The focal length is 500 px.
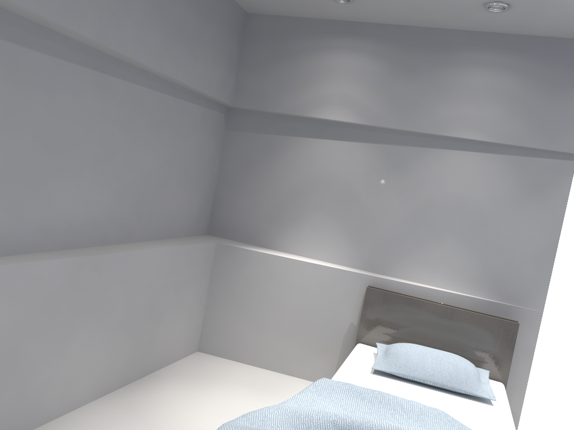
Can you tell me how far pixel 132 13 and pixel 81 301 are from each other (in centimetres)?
158

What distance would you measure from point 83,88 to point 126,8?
0.48 metres

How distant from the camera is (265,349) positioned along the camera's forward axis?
12.7 feet

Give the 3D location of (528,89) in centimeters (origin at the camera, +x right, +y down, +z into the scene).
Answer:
(166, -86, 341)

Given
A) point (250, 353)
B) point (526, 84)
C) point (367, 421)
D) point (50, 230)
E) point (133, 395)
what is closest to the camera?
point (367, 421)

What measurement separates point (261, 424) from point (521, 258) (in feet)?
7.54

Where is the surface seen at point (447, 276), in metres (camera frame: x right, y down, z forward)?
(1.17, 0.45, 3.64)

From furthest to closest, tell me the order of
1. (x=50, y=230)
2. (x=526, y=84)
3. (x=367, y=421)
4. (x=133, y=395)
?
(x=526, y=84), (x=133, y=395), (x=50, y=230), (x=367, y=421)

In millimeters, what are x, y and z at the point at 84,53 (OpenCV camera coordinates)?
(-1051, -841, 2585)

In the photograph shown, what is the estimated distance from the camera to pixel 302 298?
380 cm

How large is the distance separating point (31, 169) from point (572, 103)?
3.32 meters

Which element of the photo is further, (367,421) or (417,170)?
(417,170)

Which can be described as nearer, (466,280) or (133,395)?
(133,395)

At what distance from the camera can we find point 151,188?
11.1 feet

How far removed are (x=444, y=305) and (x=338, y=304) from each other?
0.77m

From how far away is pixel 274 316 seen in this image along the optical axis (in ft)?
12.6

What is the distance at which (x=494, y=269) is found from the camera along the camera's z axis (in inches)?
139

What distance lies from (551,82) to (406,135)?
3.31ft

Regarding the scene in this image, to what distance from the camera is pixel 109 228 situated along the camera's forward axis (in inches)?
119

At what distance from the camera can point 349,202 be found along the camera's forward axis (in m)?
3.86

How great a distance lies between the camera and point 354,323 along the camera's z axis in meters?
3.72

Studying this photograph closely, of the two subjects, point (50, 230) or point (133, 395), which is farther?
point (133, 395)

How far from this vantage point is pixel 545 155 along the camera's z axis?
11.2ft
